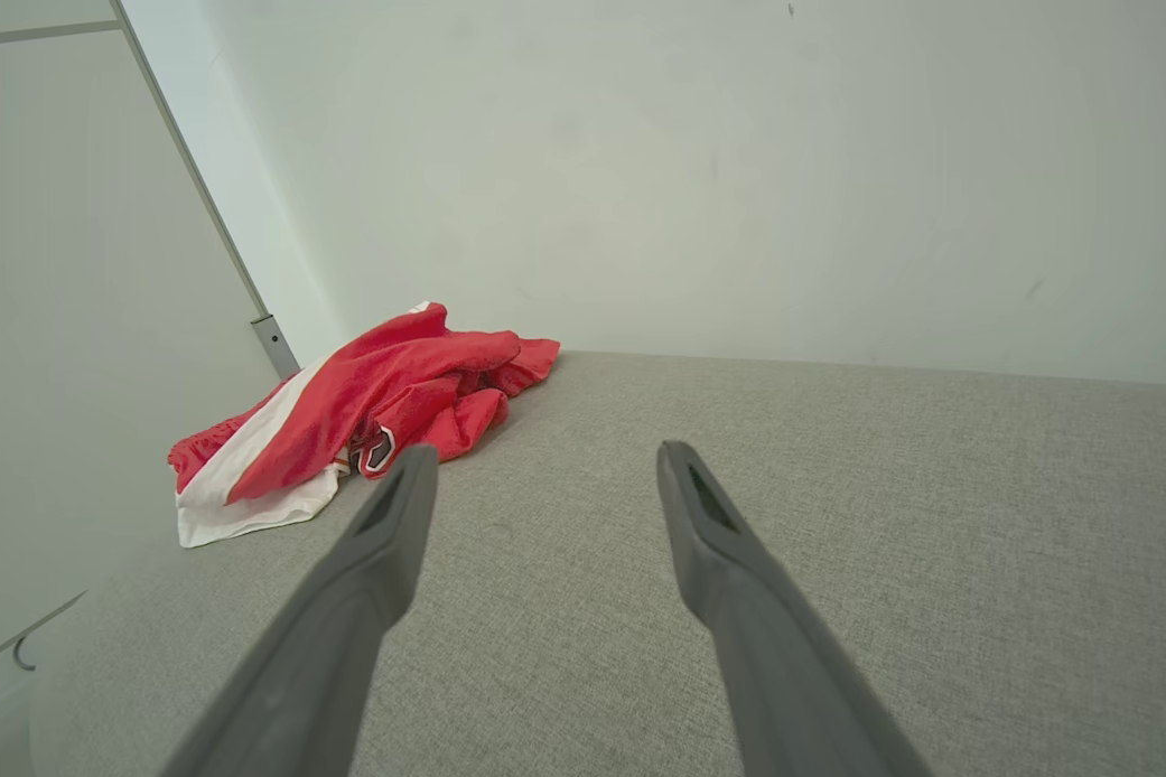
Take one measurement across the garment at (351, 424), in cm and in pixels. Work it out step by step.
True span ~ 27.4 cm
Edge pixels: (178, 511), (522, 339)
Span in pixels = sqrt((522 - 178)**2 + (511 - 339)**2) = 385 px
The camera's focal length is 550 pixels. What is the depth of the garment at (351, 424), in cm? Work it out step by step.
Depth = focal length * true span / span in pixels = 550 * 27.4 / 385 = 39.1 cm
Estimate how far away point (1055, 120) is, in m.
0.375
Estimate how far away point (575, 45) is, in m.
0.570
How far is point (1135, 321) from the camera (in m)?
0.397
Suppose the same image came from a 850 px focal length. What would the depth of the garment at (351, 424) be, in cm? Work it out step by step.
Depth = focal length * true span / span in pixels = 850 * 27.4 / 385 = 60.5 cm
